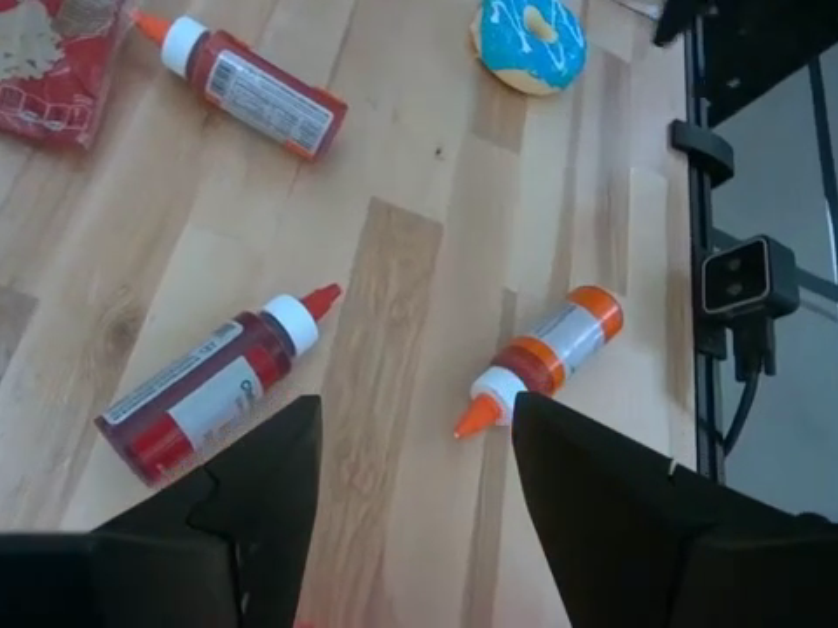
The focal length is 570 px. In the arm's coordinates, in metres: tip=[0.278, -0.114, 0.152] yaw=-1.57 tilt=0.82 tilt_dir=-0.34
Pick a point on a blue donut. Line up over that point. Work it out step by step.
Blue donut: at (538, 63)
Where the gripper would land: (276, 503)
Error right in the image ≈ 0.147 m
Error up in the image ≈ 0.277 m
Image right, in the arm's axes = (cos(yaw), sin(yaw)) = (cos(-1.57), sin(-1.57)) = (0.001, -1.000)
Image up, in the arm's axes = (-sin(yaw), cos(yaw)) = (1.000, 0.001)
Move = error right × image right + error up × image up = 0.147 × (0.001, -1.000) + 0.277 × (1.000, 0.001) = (0.277, -0.147) m
Goal = tip + move = (0.278, -0.114) + (0.277, -0.147) = (0.555, -0.261) m
Length of the move = √(0.277² + (-0.147)²) = 0.314 m
Lined up before moving (within 0.02 m)? 0.314 ≥ 0.02, so no
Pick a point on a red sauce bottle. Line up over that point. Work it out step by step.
Red sauce bottle: at (290, 110)
Where the gripper would land: (276, 503)
Error right in the image ≈ -0.012 m (as if seen from straight overhead; perspective puts the point's pixel right of the landing spot)
Error up in the image ≈ 0.187 m
Image right, in the arm's axes = (cos(yaw), sin(yaw)) = (cos(-1.57), sin(-1.57)) = (0.001, -1.000)
Image up, in the arm's axes = (-sin(yaw), cos(yaw)) = (1.000, 0.001)
Move = error right × image right + error up × image up = -0.012 × (0.001, -1.000) + 0.187 × (1.000, 0.001) = (0.187, 0.012) m
Goal = tip + move = (0.278, -0.114) + (0.187, 0.012) = (0.465, -0.102) m
Length of the move = √(0.187² + 0.012²) = 0.187 m
Lined up before moving (within 0.02 m)? 0.187 ≥ 0.02, so no
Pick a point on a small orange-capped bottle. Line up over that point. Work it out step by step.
Small orange-capped bottle: at (542, 356)
Where the gripper would land: (276, 503)
Error right in the image ≈ 0.123 m
Error up in the image ≈ 0.071 m
Image right, in the arm's axes = (cos(yaw), sin(yaw)) = (cos(-1.57), sin(-1.57)) = (0.001, -1.000)
Image up, in the arm's axes = (-sin(yaw), cos(yaw)) = (1.000, 0.001)
Move = error right × image right + error up × image up = 0.123 × (0.001, -1.000) + 0.071 × (1.000, 0.001) = (0.071, -0.123) m
Goal = tip + move = (0.278, -0.114) + (0.071, -0.123) = (0.349, -0.237) m
Length of the move = √(0.071² + (-0.123)²) = 0.142 m
Lined up before moving (within 0.02 m)? 0.142 ≥ 0.02, so no
